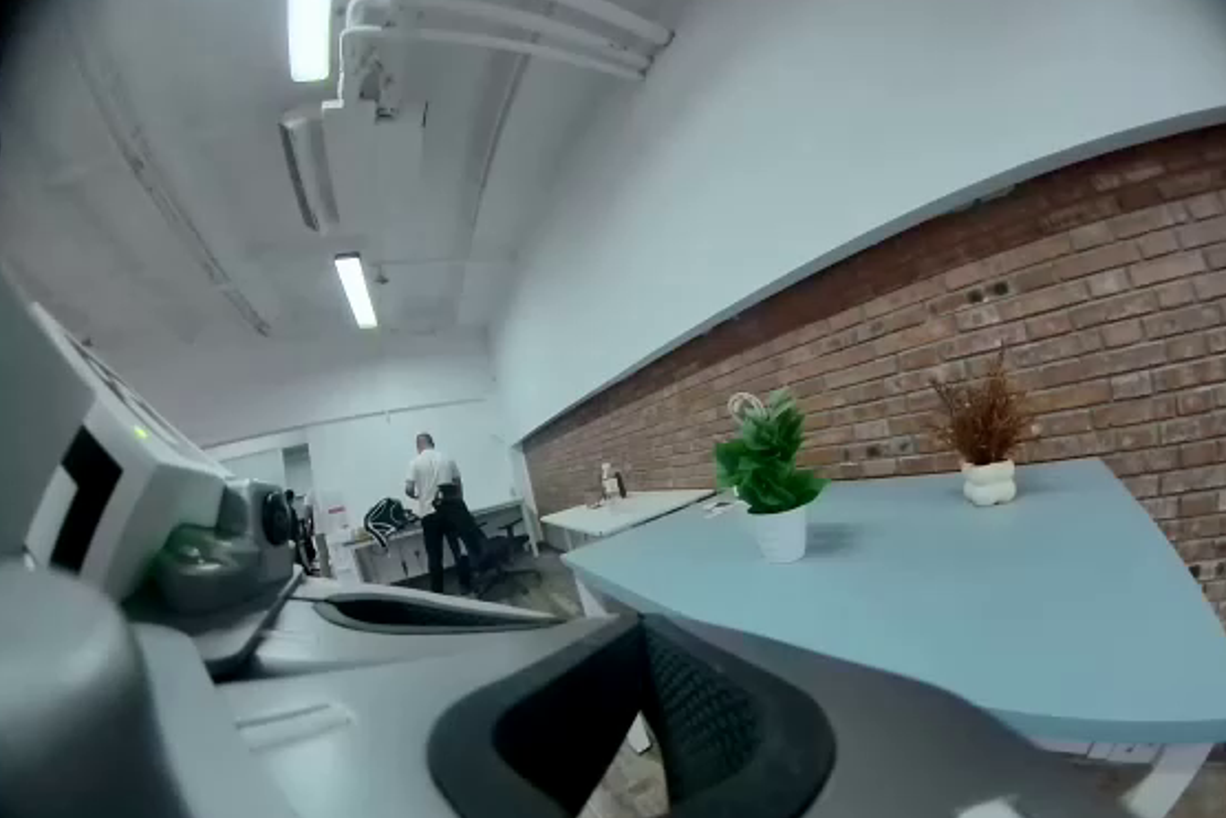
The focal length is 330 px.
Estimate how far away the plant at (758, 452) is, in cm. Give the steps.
Real size ≈ 14.8 cm
Edge pixels: (717, 468), (800, 438)
Apparent size = √((800 − 717)² + (468 − 438)²) = 88 px
Distance from the camera = focal length × real size / apparent size = 330 × 14.8 / 88 = 55.5 cm
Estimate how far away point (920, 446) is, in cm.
76.1
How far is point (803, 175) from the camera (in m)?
0.729
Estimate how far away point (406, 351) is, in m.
3.449
